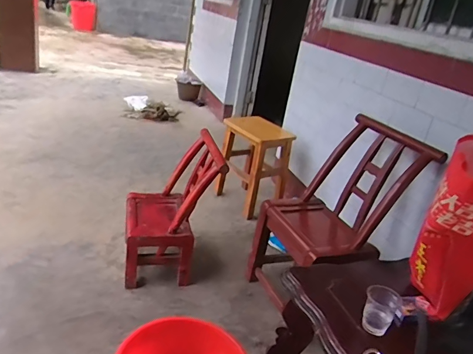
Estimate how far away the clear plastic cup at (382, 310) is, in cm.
81.3
